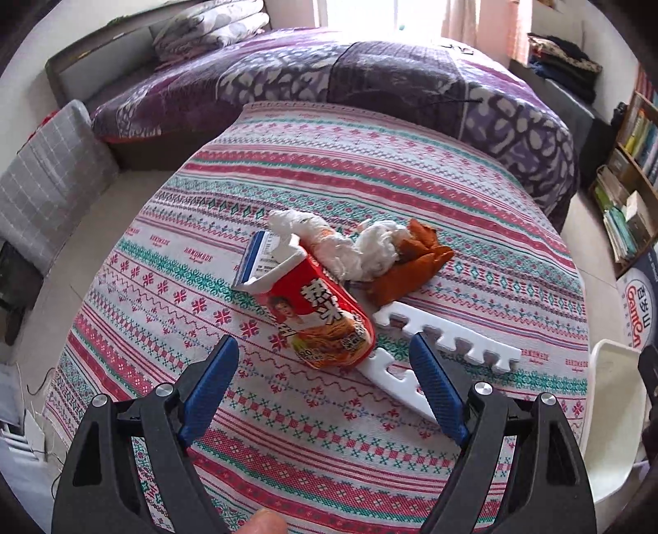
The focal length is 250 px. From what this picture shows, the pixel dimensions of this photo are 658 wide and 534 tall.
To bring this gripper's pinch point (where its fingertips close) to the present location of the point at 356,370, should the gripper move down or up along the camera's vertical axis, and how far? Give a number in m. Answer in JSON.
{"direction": "down", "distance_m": 0.039}

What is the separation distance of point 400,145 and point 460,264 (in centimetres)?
19.9

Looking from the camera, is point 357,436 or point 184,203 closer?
point 357,436

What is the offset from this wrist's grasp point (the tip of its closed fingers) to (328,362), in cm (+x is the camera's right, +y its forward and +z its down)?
(0.3, 3.7, 2.8)

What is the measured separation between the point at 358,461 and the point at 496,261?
22.8 centimetres

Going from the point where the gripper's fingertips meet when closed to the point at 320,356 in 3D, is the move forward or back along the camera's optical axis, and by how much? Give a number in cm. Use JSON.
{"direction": "forward", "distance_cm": 3.9}

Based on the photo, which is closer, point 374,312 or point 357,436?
point 357,436

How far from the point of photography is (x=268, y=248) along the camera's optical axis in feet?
0.728

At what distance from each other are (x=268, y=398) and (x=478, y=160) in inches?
16.17

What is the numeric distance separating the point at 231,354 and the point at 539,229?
14.33 inches

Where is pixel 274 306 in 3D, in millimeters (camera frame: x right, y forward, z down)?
(-30, 149, 20)

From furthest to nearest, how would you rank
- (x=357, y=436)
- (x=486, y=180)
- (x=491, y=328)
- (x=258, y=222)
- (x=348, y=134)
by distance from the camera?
(x=348, y=134) > (x=486, y=180) > (x=258, y=222) > (x=491, y=328) > (x=357, y=436)

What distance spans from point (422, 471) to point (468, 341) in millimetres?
107

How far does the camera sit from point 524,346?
17.2cm

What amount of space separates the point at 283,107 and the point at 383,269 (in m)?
0.393

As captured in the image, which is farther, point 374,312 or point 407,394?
point 374,312

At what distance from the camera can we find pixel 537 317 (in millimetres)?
182

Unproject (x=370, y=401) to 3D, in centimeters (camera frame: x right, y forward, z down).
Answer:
(3.4, 16.7, 9.5)

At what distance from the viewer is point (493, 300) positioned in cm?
19.9

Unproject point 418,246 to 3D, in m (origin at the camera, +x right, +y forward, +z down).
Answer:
(0.080, 0.202, -0.021)

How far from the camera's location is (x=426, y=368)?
9.7 centimetres

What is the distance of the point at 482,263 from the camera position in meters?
0.220

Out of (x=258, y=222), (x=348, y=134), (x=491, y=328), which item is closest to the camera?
(x=491, y=328)

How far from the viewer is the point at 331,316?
5.73 inches

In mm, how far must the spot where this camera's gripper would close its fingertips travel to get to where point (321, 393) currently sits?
70

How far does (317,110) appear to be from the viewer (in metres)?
0.389

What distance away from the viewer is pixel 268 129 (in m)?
0.364
